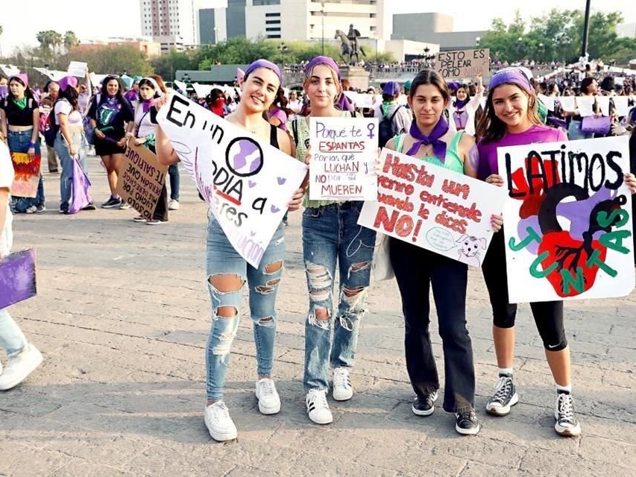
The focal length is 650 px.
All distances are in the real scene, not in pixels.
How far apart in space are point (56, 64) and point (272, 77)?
8376cm

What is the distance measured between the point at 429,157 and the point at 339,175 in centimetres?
47

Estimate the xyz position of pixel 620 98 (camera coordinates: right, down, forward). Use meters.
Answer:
(5.64, -2.62, 12.06)

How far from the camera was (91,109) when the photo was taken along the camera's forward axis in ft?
28.9

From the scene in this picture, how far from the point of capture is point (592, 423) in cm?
329

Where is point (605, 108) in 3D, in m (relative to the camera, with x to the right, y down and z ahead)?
(4.91, -2.22, 11.06)

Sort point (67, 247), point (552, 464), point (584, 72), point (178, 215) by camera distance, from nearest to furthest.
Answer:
point (552, 464), point (67, 247), point (178, 215), point (584, 72)

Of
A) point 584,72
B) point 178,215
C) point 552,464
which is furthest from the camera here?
point 584,72

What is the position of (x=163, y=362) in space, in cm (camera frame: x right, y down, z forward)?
(-97, 78, 414)

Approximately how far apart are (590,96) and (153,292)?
840 cm

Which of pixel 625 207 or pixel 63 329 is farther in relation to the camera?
pixel 63 329

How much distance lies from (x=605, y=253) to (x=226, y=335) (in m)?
1.91

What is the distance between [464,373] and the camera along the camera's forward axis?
128 inches

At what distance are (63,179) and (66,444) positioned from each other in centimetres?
671

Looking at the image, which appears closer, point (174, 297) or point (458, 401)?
point (458, 401)

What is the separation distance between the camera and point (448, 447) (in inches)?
122

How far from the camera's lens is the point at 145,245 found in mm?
7345

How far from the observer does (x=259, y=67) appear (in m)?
3.19

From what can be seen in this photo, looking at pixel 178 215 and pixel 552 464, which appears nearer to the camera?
pixel 552 464

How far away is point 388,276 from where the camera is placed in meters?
3.49

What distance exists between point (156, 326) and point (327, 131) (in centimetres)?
233

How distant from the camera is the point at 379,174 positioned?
327 centimetres

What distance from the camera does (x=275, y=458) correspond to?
3027mm
